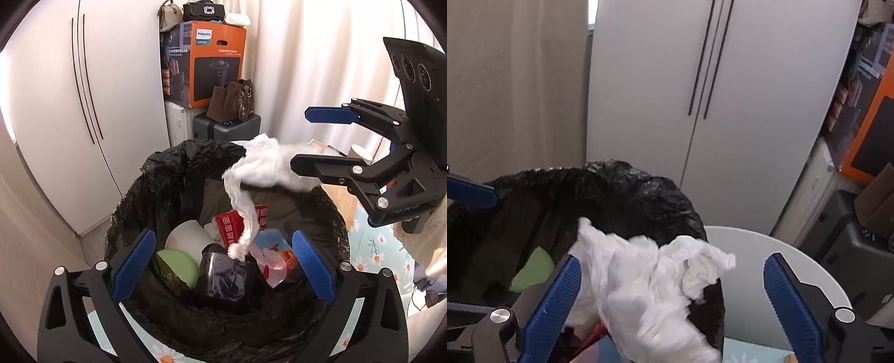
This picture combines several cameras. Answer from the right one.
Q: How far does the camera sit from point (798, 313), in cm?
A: Somewhere near 8.4 cm.
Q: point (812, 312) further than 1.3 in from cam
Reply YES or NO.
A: YES
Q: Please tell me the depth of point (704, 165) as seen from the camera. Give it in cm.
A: It's roughly 126.4 cm from the lens.
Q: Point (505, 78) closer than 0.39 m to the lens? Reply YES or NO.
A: NO
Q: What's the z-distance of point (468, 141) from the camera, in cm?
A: It's about 62.9 cm away.
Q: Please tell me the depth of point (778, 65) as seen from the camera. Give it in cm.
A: 94.4 cm, roughly.
